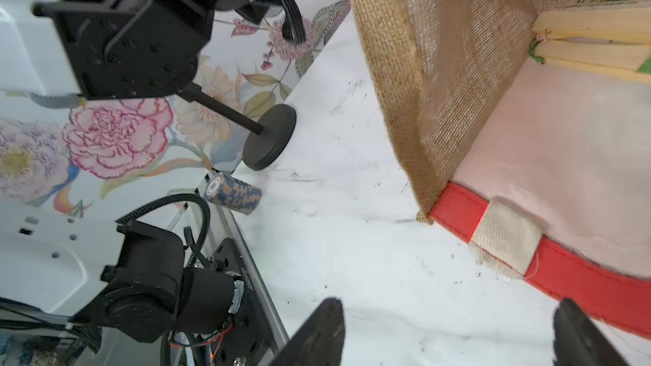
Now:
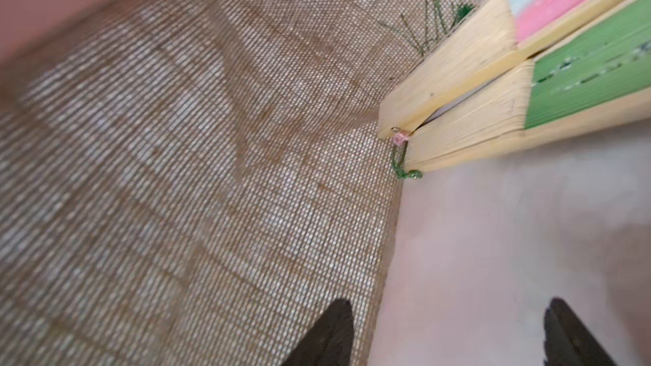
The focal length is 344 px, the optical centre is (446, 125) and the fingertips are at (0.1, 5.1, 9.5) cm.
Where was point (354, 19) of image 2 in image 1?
out of view
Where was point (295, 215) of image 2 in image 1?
[483, 32]
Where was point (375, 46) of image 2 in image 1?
out of view
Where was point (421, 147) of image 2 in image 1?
[553, 49]
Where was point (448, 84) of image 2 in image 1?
[601, 29]
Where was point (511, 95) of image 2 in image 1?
[636, 55]
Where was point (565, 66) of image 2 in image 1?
out of view
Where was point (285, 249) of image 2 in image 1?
[477, 45]
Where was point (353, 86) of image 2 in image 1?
out of view
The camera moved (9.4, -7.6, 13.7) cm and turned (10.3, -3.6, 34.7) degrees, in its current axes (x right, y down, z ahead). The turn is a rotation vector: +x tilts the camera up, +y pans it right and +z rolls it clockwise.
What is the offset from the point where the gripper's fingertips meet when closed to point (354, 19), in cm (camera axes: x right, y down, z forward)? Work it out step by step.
Match in image 1: out of view, so can't triangulate
Depth by eye: about 20.2 cm
Right of the camera: about -5.4 cm
Down from the camera: about -5.8 cm
Offset = (right, down, depth) - fingertips = (-5.4, -5.8, 20.2) - (0.1, 5.1, 9.5) = (-5.5, -10.9, 10.7) cm
Between the fingers? no
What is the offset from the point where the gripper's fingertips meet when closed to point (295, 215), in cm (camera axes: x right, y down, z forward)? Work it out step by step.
Match in image 1: (483, 32)
Lens distortion: small
Without the rotation = (483, 32) rotated by (-10.3, 3.6, -34.7) degrees = (462, 82)
Parallax in x = 462 - 295 = 167 px
Pixels from centre = 462 - 446 = 16 px
Depth = (focal length * move right - pixels from centre * move ahead) / parallax = (344 * 9.4 - 16 * 13.7) / 167 = (3233.6 - 219.2) / 167 = 3014.4 / 167 = 18.1 cm
Right of the camera: about -7.9 cm
Down from the camera: about 4.4 cm
Offset = (right, down, depth) - fingertips = (-7.9, 4.4, 18.1) - (0.1, 5.1, 9.5) = (-8.0, -0.7, 8.6) cm
Between the fingers? no
